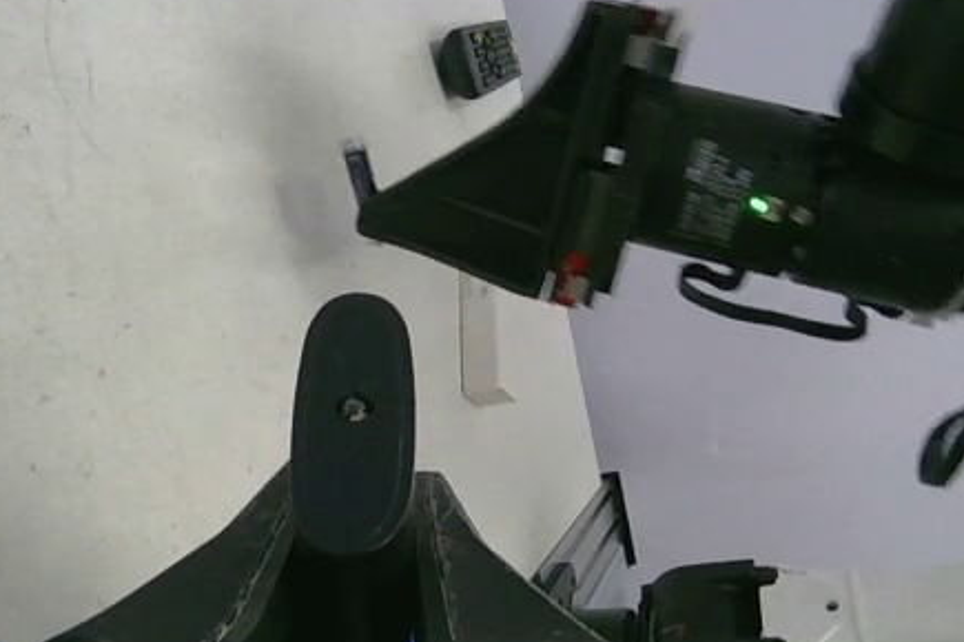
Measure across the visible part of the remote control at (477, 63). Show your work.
True size ≈ 4.4 cm
Edge pixels: (468, 28), (485, 94)
Size in the image = √((485 − 468)² + (94 − 28)²) = 68 px
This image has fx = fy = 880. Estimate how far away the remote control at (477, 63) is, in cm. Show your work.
Distance = focal length × true size ÷ size in the image = 880 × 4.4 ÷ 68 = 56.9 cm
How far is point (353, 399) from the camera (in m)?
0.10
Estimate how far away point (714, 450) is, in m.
0.79
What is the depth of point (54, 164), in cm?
26.0
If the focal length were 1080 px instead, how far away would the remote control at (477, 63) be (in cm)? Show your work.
Distance = focal length × true size ÷ size in the image = 1080 × 4.4 ÷ 68 = 69.9 cm
